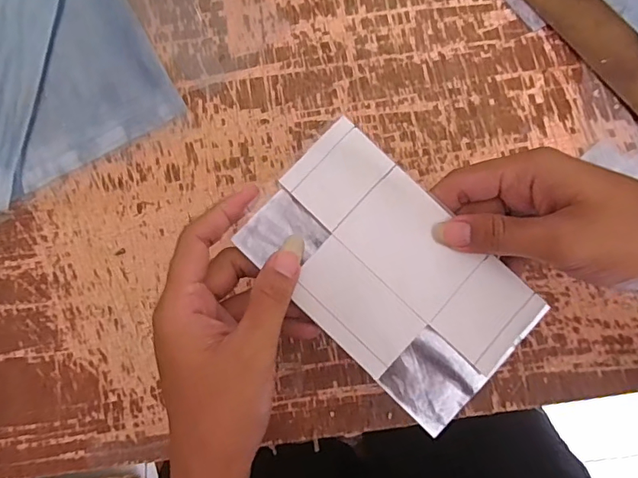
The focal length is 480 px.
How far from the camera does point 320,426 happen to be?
1.122ft

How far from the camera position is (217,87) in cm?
41.4

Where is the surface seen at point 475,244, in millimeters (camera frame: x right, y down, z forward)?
(93, 3, 286)

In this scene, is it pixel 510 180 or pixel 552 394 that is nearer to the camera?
pixel 510 180

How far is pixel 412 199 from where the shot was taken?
296mm

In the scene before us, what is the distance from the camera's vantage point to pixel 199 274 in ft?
0.88

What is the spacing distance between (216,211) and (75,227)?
0.17 m

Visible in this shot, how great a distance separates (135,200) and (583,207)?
31.9cm

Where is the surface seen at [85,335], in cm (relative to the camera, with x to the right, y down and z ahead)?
(-17.8, 7.4, 35.9)

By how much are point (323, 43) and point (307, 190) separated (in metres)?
0.20

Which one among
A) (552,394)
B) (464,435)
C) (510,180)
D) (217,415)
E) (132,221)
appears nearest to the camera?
(217,415)

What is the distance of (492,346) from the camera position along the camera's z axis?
0.29m

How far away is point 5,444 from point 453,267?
13.34 inches

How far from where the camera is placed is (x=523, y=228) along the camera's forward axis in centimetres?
26.2

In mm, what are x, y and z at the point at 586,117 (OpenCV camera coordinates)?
(220, -101, 397)

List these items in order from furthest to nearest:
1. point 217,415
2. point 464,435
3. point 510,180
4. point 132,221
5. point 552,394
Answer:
1. point 464,435
2. point 132,221
3. point 552,394
4. point 510,180
5. point 217,415

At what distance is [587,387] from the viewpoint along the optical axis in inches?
13.56

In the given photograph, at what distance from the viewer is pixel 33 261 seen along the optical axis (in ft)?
1.23

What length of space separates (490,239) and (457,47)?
8.72 inches

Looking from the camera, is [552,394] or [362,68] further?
[362,68]

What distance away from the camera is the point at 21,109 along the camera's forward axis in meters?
0.40

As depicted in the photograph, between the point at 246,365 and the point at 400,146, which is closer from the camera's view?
the point at 246,365

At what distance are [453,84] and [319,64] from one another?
11.7 cm
